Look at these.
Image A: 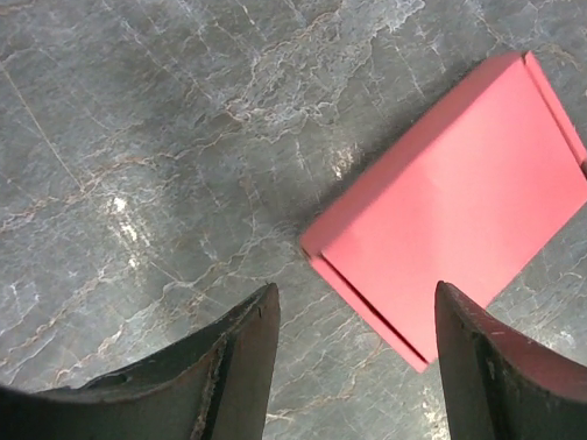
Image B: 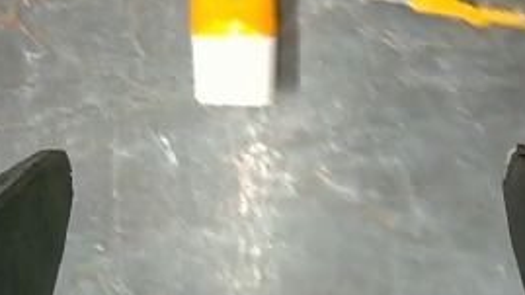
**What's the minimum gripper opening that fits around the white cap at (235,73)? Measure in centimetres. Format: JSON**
{"estimate_cm": 3}

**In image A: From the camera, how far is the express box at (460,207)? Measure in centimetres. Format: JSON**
{"estimate_cm": 20}

